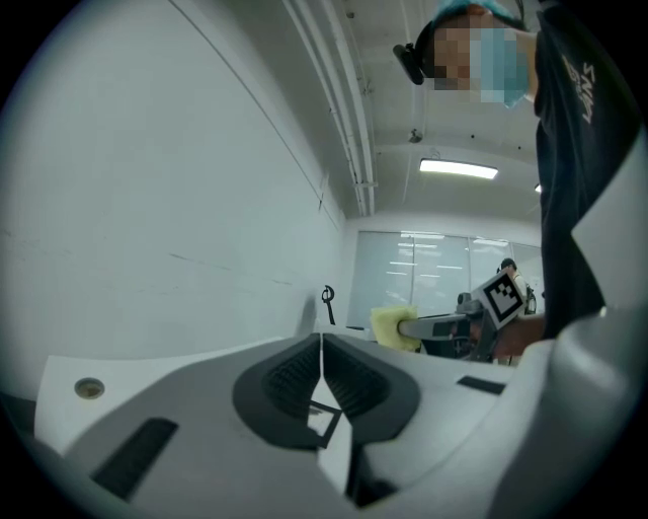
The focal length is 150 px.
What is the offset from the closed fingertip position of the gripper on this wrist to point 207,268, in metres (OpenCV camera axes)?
(-0.565, -0.014, 0.521)

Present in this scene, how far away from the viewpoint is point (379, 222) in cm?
278.1

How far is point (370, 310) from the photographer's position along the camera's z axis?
8.072ft

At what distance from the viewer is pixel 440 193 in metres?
2.538

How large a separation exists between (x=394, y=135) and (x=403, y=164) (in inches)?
23.50

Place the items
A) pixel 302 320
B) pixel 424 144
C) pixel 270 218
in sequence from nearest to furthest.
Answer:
1. pixel 270 218
2. pixel 302 320
3. pixel 424 144

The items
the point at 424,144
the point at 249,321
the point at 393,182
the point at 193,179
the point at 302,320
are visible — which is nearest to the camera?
the point at 193,179

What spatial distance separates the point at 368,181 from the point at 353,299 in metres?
1.904

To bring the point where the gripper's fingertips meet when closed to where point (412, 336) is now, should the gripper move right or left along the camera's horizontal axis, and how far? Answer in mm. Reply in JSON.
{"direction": "right", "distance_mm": 124}

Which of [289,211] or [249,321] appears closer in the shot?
[249,321]

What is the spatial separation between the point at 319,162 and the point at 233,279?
5.496 feet

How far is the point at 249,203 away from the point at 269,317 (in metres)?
0.817

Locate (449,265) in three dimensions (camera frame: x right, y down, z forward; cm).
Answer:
(221.2, 9.2, 225.6)

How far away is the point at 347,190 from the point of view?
3016 mm

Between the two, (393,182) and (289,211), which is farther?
(393,182)

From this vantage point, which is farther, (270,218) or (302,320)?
(302,320)

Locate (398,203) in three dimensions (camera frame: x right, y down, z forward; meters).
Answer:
(1.487, -1.125, 2.760)

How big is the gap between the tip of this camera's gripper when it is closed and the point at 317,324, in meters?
0.949

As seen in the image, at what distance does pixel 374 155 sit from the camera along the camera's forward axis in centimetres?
201.1

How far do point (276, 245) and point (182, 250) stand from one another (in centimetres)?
65.5

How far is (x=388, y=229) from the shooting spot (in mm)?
2697

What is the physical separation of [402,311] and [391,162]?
3177 millimetres

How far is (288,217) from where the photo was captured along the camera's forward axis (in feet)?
3.998

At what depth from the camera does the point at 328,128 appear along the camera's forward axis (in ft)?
6.075

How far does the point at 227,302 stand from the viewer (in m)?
0.740

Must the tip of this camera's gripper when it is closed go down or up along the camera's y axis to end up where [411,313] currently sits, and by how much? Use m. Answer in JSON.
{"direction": "down", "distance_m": 0.033}

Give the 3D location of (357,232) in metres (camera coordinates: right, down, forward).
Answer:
(0.658, -0.521, 2.855)
